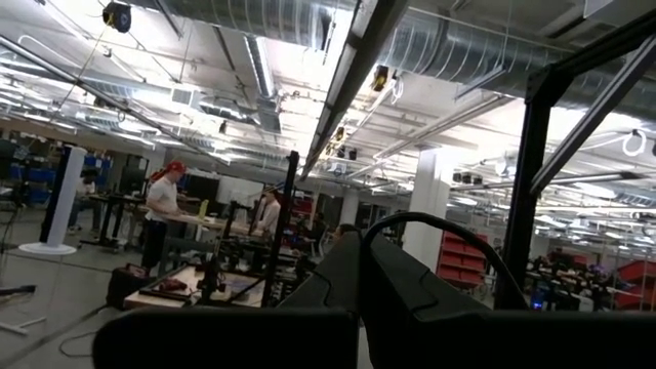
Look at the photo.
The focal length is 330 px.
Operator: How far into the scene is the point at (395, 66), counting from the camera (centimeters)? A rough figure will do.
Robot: 267
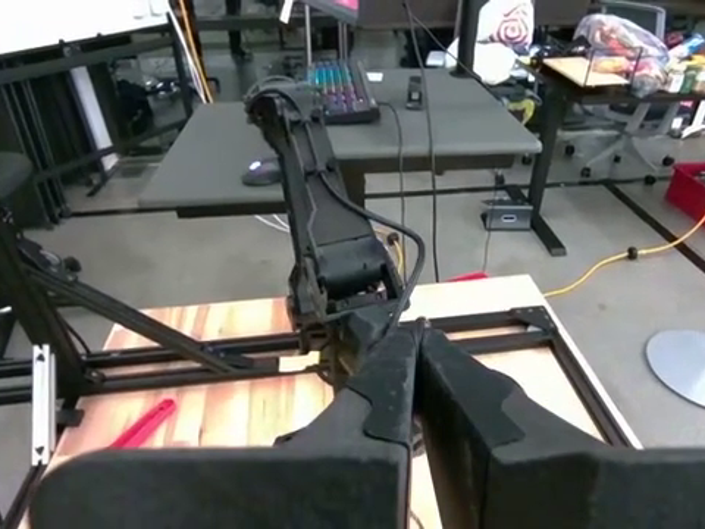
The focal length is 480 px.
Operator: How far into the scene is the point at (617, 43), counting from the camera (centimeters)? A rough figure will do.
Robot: 205
